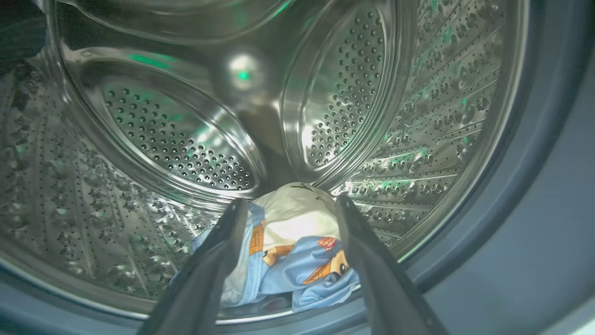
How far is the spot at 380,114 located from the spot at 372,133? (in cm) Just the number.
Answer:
3.3
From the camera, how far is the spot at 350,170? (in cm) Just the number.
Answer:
38.8
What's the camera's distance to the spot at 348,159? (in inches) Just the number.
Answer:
15.3
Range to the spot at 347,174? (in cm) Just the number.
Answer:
38.8
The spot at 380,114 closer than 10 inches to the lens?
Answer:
No
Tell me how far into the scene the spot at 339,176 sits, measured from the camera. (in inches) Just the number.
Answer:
15.6
